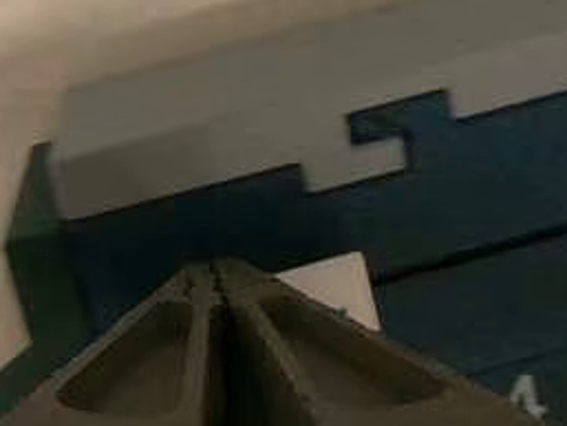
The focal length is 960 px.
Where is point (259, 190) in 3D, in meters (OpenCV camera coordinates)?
(-0.004, -0.004, 0.148)

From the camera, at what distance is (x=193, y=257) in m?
0.15

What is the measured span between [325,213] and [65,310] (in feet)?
0.14

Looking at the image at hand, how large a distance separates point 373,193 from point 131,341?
0.189 feet

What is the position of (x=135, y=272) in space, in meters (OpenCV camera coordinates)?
(-0.023, 0.009, 0.147)

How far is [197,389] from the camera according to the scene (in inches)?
3.75

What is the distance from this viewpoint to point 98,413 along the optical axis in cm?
8.9

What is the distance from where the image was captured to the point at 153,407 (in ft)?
0.30

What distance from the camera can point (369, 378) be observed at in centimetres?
9.8

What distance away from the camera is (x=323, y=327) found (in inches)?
4.36

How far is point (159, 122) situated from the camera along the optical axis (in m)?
0.15

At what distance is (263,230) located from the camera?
150mm

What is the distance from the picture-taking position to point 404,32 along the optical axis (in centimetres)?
17.8

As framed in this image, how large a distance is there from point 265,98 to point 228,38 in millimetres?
80

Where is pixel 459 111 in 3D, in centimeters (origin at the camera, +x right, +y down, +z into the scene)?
(2.7, -1.6, 15.1)
